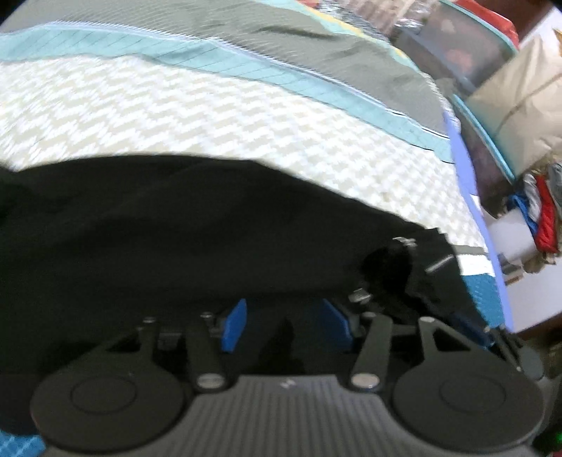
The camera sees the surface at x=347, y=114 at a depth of 0.434 m.
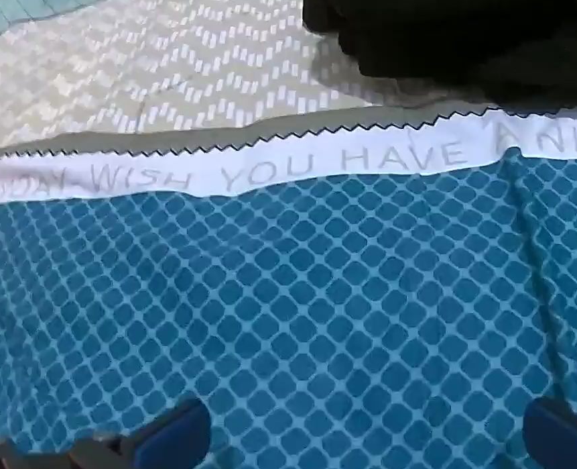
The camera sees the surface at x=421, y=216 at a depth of 0.221 m.
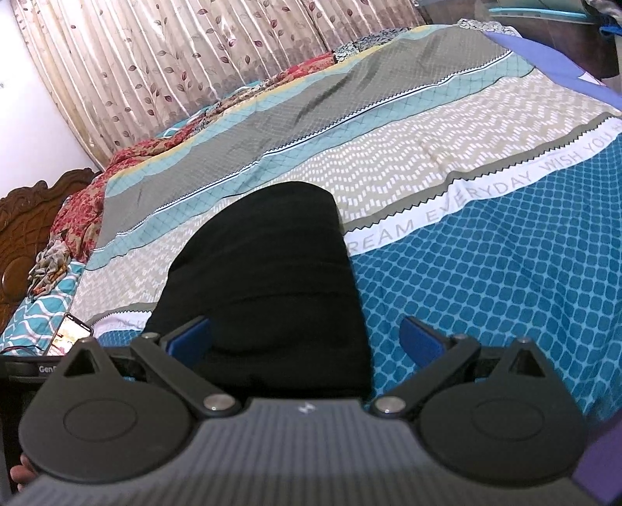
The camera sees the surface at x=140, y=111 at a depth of 1.180 m.
